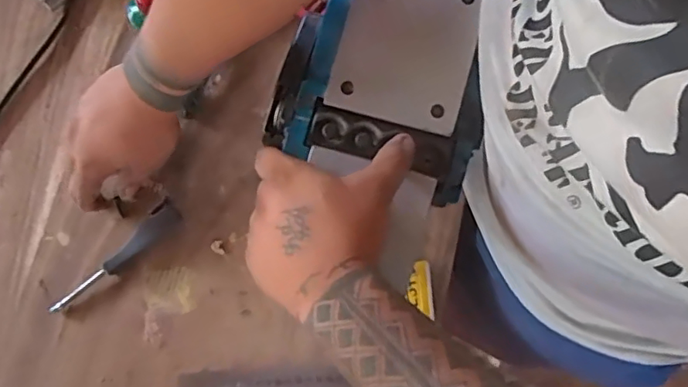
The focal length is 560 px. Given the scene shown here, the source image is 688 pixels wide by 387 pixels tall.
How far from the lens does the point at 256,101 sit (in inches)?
22.88

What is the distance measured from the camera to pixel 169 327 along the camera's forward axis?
0.536 metres

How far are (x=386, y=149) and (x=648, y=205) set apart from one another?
0.636 feet

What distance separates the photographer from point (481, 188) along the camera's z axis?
1.720ft

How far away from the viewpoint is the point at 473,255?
2.558ft

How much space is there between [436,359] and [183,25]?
0.275 metres

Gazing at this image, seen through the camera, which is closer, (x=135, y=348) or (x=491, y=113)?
(x=491, y=113)

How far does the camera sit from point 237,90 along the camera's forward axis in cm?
58.1

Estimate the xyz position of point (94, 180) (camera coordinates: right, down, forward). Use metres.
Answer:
(-0.225, -0.012, 0.490)

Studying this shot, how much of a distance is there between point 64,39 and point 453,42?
0.420m

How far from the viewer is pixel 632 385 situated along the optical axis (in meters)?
0.514

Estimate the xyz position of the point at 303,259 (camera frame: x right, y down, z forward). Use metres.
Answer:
(-0.026, 0.042, 0.353)

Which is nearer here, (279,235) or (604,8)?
(604,8)

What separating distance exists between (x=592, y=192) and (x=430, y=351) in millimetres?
120

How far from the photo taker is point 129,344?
53.0 centimetres

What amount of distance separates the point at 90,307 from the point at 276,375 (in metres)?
0.195

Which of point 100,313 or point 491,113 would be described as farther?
point 100,313

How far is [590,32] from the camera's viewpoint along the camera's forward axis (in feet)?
0.844

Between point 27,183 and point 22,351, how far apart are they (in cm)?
16.7

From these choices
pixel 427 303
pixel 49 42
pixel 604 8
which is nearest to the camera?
pixel 604 8

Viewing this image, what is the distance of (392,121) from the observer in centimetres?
41.9

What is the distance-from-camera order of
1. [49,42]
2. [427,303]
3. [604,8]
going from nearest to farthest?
[604,8]
[427,303]
[49,42]

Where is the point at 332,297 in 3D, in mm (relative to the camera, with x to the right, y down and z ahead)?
(-8, 63, 335)
